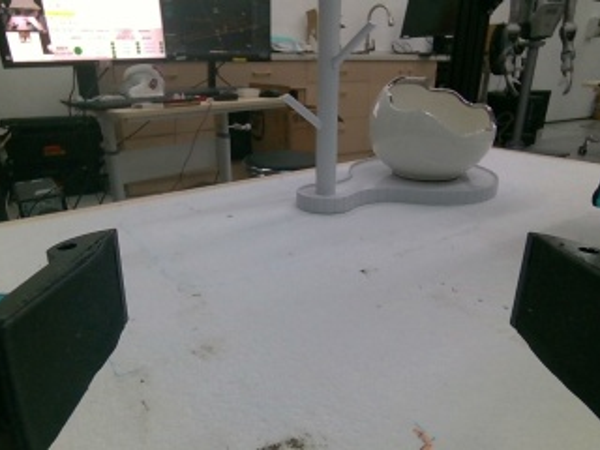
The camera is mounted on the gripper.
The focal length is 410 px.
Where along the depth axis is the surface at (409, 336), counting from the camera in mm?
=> 221 millimetres.
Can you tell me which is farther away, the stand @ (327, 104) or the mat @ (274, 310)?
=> The stand.
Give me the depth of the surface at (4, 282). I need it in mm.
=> 267 millimetres.
